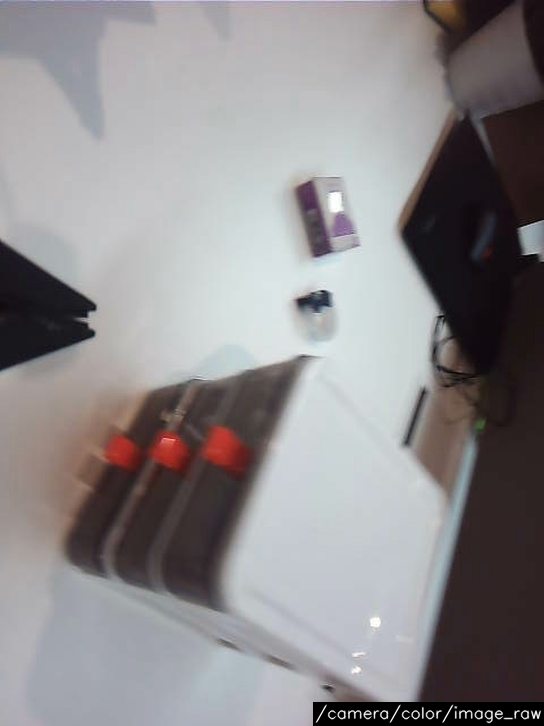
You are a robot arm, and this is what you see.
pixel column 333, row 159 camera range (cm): 60.0
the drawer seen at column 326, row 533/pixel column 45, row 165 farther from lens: pixel column 45, row 165
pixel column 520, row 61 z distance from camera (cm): 81.8
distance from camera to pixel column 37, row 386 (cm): 30.9
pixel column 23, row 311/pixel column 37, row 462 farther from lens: pixel column 37, row 462
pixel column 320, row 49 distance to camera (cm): 61.4
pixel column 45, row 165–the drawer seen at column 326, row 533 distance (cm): 28.6
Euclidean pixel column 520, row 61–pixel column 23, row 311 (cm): 97.5
